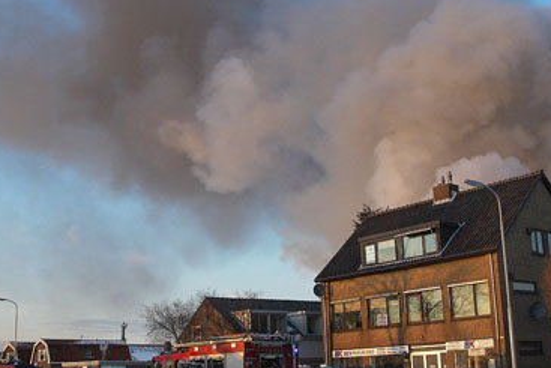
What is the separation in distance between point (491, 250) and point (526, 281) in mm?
2823

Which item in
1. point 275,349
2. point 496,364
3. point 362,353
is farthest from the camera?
point 362,353

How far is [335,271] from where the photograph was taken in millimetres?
40410

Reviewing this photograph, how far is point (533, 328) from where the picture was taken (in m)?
32.9

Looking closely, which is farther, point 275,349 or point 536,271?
point 536,271

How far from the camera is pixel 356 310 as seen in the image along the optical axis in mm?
38704

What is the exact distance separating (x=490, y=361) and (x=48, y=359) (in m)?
41.1

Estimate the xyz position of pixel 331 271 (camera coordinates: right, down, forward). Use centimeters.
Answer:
(304, 479, 4062)

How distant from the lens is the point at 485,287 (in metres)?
32.5

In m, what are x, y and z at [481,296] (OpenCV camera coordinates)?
(9.00, 4.94, 32.61)

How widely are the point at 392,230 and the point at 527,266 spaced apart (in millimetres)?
6946

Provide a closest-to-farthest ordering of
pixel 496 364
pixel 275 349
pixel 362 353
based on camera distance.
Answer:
pixel 275 349 → pixel 496 364 → pixel 362 353

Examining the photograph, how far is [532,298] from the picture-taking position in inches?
1318

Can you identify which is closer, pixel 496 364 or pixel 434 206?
pixel 496 364

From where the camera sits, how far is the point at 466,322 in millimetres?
32852

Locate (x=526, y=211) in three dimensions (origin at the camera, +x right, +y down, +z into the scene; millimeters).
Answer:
(11599, 1256, 34498)

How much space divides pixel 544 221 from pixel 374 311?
932 centimetres

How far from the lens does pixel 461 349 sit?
108ft

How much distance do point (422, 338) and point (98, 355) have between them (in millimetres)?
37316

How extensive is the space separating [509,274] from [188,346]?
15.8 metres

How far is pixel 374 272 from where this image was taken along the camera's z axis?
37866 millimetres

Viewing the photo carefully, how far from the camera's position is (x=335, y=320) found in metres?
39.8
